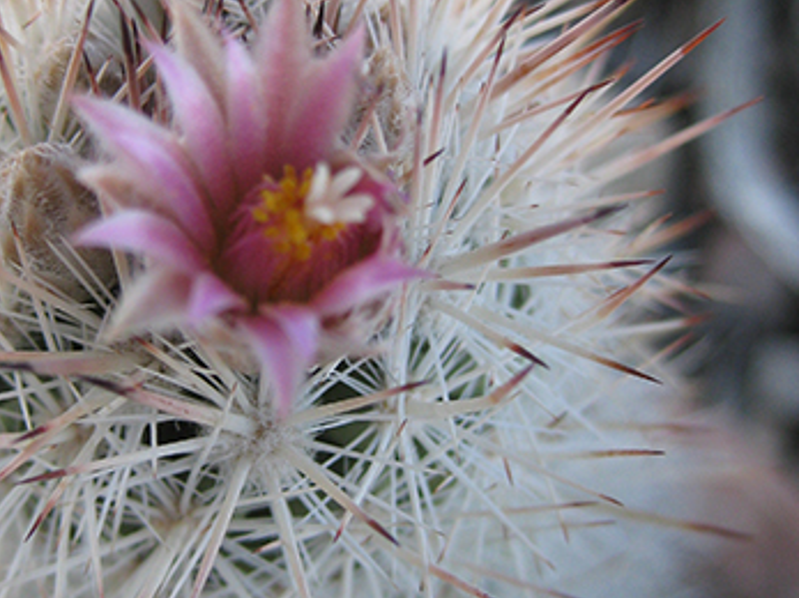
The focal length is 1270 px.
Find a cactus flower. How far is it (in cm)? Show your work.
Location: (247, 196)
Opposite edges: (183, 3), (288, 408)
Apparent size = sqrt((288 - 183)**2 + (408 - 3)**2) = 418 px
Real size ~ 2.3 cm
Distance from the camera = focal length * real size / apparent size = 1270 * 2.3 / 418 = 7.0 cm
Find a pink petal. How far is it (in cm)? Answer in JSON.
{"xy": [199, 123], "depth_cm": 7.0}
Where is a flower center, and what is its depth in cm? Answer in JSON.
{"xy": [309, 210], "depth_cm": 6.7}
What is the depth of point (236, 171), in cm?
7.3
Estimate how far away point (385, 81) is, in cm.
8.5
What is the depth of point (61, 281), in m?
0.09
